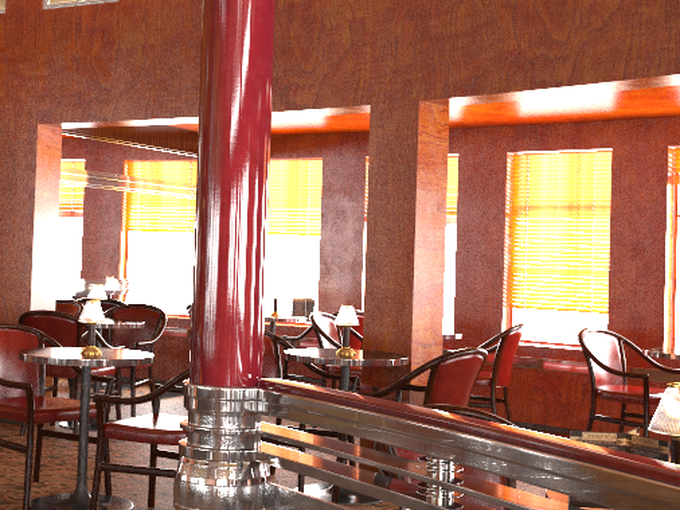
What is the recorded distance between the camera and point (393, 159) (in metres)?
6.43

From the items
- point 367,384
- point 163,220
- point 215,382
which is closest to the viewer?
point 215,382

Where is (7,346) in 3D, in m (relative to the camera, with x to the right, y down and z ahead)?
(-1.69, 0.47, 5.96)

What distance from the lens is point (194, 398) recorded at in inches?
128

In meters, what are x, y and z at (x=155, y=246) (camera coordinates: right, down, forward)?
(-1.50, -0.06, 9.60)

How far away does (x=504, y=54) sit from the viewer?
5967 mm

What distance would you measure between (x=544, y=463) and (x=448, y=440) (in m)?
0.31

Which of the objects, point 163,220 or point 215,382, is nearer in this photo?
point 215,382

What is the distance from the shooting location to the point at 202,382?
3264 mm

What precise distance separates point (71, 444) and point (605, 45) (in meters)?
3.96

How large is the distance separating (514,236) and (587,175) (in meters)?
0.76

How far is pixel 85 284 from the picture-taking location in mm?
8733

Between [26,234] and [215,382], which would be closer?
[215,382]

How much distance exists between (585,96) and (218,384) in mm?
4753

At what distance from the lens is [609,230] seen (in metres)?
8.71

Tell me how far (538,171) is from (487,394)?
173cm

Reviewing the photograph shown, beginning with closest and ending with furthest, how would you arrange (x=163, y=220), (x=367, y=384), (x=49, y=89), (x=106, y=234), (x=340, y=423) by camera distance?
(x=340, y=423), (x=367, y=384), (x=49, y=89), (x=106, y=234), (x=163, y=220)

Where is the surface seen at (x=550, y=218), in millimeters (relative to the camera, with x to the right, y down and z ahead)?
(1544, -272, 9013)

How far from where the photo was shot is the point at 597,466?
2244 millimetres

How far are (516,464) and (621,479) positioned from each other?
30 cm

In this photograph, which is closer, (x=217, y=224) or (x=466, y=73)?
(x=217, y=224)

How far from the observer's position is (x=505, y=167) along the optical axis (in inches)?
361

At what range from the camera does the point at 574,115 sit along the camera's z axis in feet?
27.5
